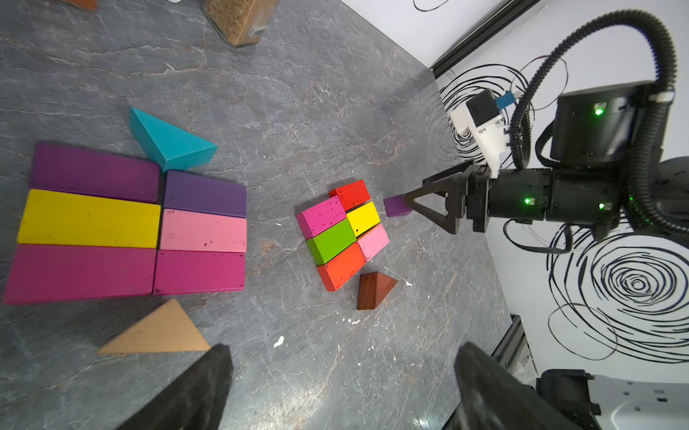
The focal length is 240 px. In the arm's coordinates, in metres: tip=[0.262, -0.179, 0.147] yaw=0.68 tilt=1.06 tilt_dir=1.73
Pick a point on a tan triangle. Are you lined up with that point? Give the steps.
Tan triangle: at (166, 332)
Spot straight below the gripper: (225, 339)
Error right in the image ≈ -0.044 m
Error up in the image ≈ 0.006 m
Image right, in the arm's axes = (cos(yaw), sin(yaw)) = (cos(0.68), sin(0.68)) = (0.778, 0.629)
Image up, in the arm's axes = (-sin(yaw), cos(yaw)) = (-0.629, 0.778)
Move = error right × image right + error up × image up = -0.044 × (0.778, 0.629) + 0.006 × (-0.629, 0.778) = (-0.038, -0.023) m
Goal = tip + move = (0.262, -0.179) + (-0.038, -0.023) = (0.224, -0.202) m
Distance to move = √((-0.038)² + (-0.023)²) = 0.044 m
Lined up (within 0.02 m)? 0.044 ≥ 0.02, so no
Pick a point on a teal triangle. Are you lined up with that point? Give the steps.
Teal triangle: at (178, 149)
Spot straight below the gripper: (225, 339)
Error right in the image ≈ -0.063 m
Error up in the image ≈ 0.122 m
Image right, in the arm's axes = (cos(yaw), sin(yaw)) = (cos(0.68), sin(0.68)) = (0.778, 0.629)
Image up, in the arm's axes = (-sin(yaw), cos(yaw)) = (-0.629, 0.778)
Move = error right × image right + error up × image up = -0.063 × (0.778, 0.629) + 0.122 × (-0.629, 0.778) = (-0.126, 0.055) m
Goal = tip + move = (0.262, -0.179) + (-0.126, 0.055) = (0.136, -0.124) m
Distance to move = √((-0.126)² + 0.055²) = 0.137 m
Lined up (within 0.02 m)? 0.137 ≥ 0.02, so no
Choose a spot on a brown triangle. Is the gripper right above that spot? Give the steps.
Brown triangle: at (376, 284)
Spot straight below the gripper: (225, 339)
Error right in the image ≈ 0.151 m
Error up in the image ≈ 0.050 m
Image right, in the arm's axes = (cos(yaw), sin(yaw)) = (cos(0.68), sin(0.68)) = (0.778, 0.629)
Image up, in the arm's axes = (-sin(yaw), cos(yaw)) = (-0.629, 0.778)
Move = error right × image right + error up × image up = 0.151 × (0.778, 0.629) + 0.050 × (-0.629, 0.778) = (0.086, 0.134) m
Goal = tip + move = (0.262, -0.179) + (0.086, 0.134) = (0.348, -0.045) m
Distance to move = √(0.086² + 0.134²) = 0.159 m
Lined up (within 0.02 m)? 0.159 ≥ 0.02, so no
